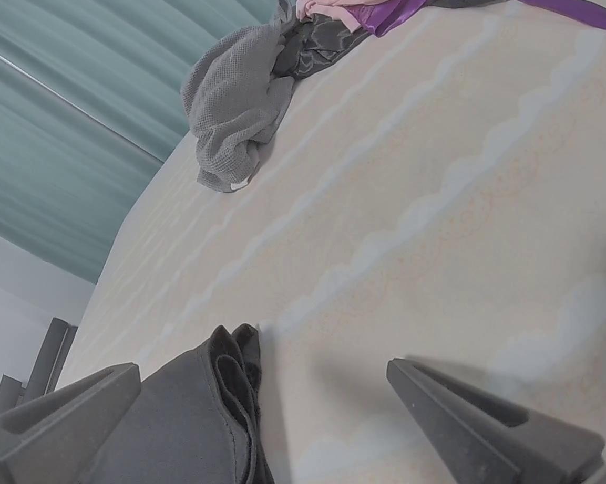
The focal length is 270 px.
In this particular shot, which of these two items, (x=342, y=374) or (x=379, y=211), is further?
(x=379, y=211)

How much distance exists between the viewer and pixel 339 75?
0.261 meters

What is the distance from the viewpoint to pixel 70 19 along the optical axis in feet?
2.609

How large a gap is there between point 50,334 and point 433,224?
2.733 m

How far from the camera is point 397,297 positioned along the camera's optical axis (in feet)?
0.382

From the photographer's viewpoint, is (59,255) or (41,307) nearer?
(41,307)

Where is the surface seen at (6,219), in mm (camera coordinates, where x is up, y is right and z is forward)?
(173, -2443, 1450)

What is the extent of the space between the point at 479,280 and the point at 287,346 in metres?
0.098

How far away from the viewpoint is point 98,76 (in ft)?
3.464

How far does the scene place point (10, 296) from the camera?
4.751ft

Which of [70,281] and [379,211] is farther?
[70,281]

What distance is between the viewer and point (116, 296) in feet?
1.722

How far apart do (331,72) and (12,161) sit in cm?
223.4

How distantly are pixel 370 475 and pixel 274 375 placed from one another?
0.071 meters

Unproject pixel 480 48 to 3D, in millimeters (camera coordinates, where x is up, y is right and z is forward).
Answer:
(122, 120, 140)

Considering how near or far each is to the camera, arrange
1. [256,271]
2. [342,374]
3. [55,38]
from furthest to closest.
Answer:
[55,38]
[256,271]
[342,374]

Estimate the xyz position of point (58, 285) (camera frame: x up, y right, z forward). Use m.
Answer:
(-0.424, -2.173, 1.836)

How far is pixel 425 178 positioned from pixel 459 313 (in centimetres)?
6.9

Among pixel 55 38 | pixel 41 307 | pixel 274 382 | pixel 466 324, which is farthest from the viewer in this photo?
pixel 41 307

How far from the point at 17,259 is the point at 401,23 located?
2.944 metres

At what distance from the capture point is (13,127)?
103.9cm

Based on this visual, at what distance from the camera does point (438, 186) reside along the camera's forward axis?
12.6cm

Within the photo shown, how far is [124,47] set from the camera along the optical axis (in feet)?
3.285
